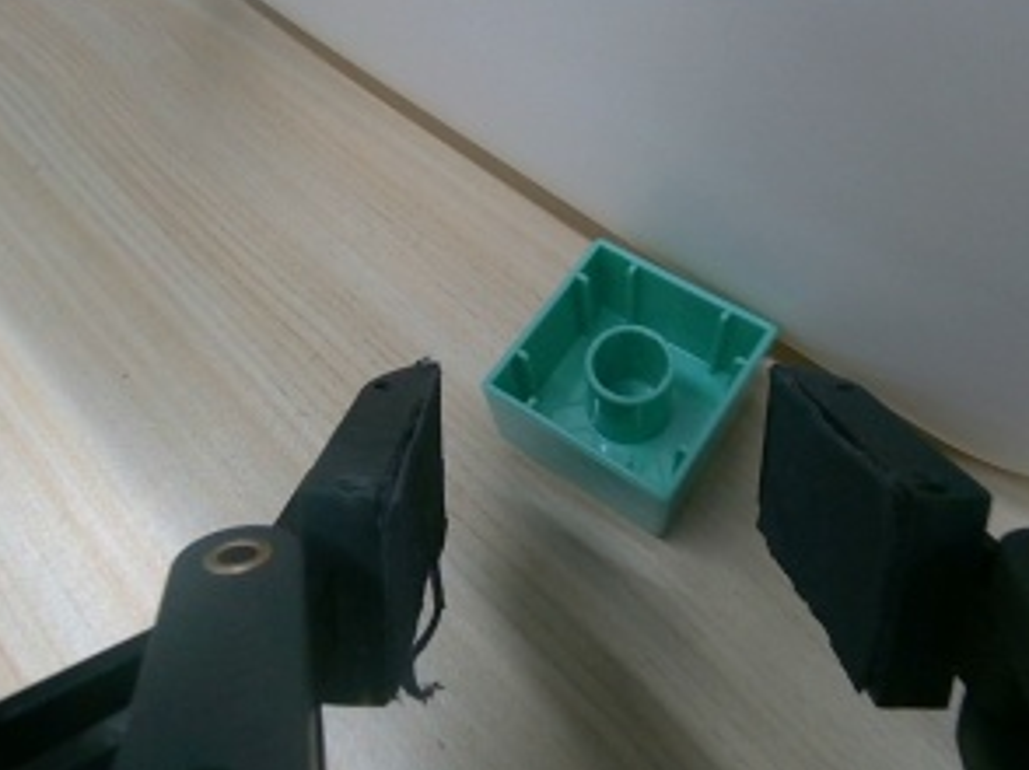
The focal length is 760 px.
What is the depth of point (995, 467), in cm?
12.0
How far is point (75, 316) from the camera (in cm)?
15.2
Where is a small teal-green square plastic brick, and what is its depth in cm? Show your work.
Pixel: (649, 376)
Opposite edges: (565, 475), (677, 277)
Size in the image = √((677 - 565)² + (475 - 277)²) = 227 px
Real size ≈ 3.5 cm
Distance = focal length × real size / size in the image = 760 × 3.5 / 227 = 11.7 cm
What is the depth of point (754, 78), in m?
0.08
